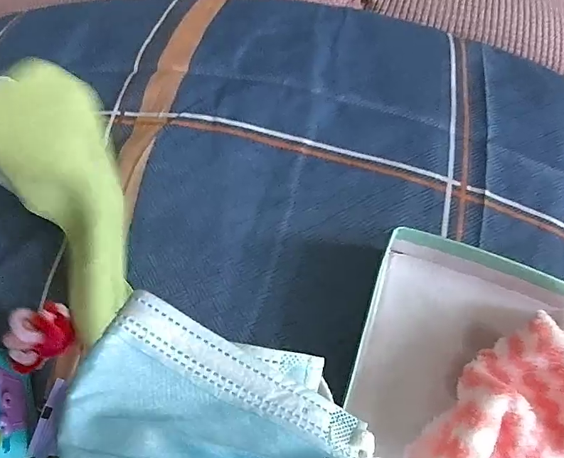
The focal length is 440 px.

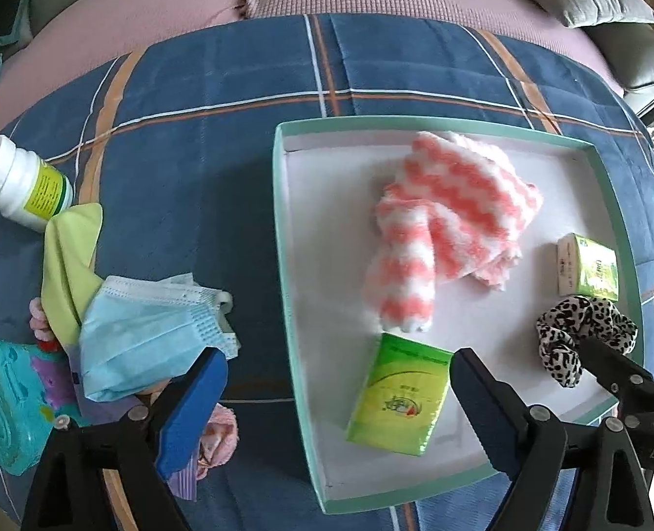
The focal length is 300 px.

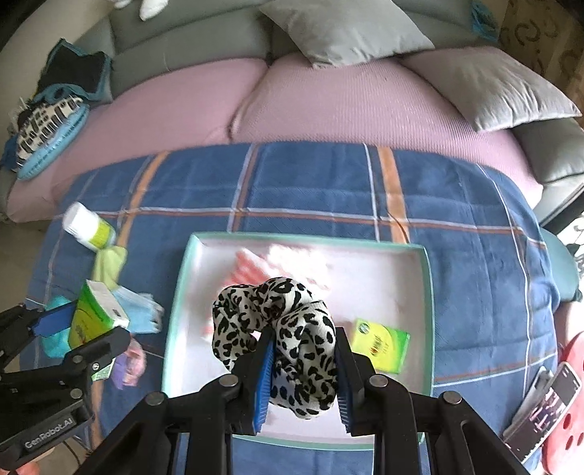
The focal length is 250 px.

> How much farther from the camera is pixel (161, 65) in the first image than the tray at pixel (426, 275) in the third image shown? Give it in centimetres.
6.2 centimetres
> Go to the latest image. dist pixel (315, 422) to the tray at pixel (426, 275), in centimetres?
approximately 20.9 centimetres
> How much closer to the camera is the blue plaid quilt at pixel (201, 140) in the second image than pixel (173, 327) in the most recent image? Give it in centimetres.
5.4 centimetres
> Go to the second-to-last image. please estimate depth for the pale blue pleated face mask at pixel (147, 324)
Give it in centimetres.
approximately 13.2 centimetres
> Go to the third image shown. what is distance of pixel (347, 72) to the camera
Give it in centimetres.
approximately 53.4 centimetres
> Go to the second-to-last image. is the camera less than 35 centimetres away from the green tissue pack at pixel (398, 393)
yes
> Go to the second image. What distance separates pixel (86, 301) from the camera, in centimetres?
approximately 14.7 centimetres
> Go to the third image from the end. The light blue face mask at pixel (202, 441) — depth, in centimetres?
approximately 10.0 centimetres
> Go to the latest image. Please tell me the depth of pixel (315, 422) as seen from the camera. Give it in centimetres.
approximately 21.0 centimetres
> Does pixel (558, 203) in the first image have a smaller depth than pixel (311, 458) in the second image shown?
no
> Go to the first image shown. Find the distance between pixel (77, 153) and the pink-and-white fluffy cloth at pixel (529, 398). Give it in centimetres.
approximately 26.2 centimetres
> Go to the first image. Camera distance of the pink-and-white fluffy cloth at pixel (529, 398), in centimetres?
approximately 17.9 centimetres
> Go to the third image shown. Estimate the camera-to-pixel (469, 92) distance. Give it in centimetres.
approximately 37.5 centimetres
